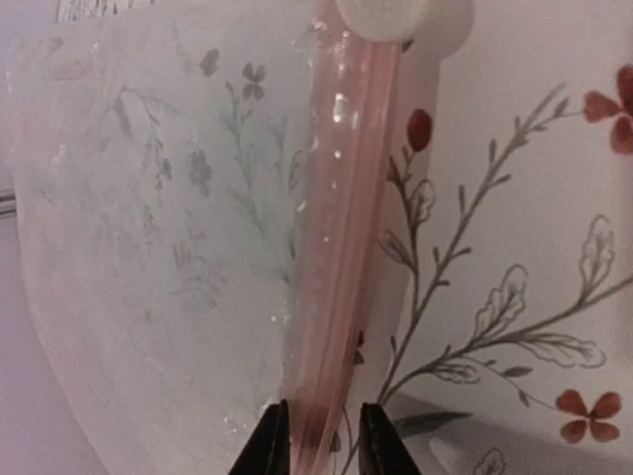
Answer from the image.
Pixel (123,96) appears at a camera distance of 8 inches.
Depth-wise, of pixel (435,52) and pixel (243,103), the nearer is pixel (435,52).
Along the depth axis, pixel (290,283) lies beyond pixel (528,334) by 2 inches.
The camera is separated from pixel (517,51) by 2 inches.
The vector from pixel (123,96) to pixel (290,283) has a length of 6 inches.
